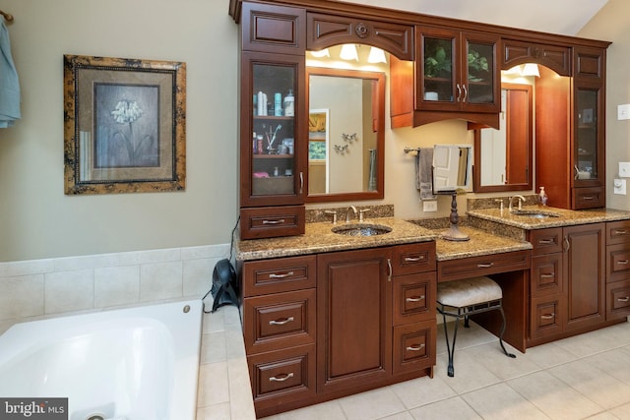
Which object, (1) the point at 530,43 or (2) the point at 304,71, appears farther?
(1) the point at 530,43

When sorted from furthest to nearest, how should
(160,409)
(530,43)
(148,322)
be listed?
(530,43), (148,322), (160,409)

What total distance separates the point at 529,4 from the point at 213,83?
2.51m

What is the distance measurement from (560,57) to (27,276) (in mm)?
3933

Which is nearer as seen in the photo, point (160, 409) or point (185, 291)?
point (160, 409)

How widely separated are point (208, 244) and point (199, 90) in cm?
96

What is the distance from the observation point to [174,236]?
6.93 feet

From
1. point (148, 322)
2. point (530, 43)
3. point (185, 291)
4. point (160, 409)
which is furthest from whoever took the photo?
point (530, 43)

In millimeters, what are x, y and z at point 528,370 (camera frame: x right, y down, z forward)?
(1382, 1040, 2193)

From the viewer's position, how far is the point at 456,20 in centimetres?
228

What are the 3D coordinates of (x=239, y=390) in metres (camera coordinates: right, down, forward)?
(-0.30, 0.71, 1.33)

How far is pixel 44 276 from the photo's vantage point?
1.90 meters

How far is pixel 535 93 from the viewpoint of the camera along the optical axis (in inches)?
117

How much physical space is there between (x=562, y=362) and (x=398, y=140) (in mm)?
1885

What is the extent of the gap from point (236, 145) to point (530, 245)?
2.07 m

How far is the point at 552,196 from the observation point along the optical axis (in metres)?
2.94

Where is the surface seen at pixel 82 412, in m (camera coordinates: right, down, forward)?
(-1.07, 0.93, 1.56)

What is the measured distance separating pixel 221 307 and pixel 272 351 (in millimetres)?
455

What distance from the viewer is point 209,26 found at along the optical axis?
81.4 inches

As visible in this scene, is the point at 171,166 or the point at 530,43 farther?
the point at 530,43

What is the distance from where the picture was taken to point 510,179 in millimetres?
2965

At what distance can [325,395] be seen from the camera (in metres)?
1.92

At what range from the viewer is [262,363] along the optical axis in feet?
5.71
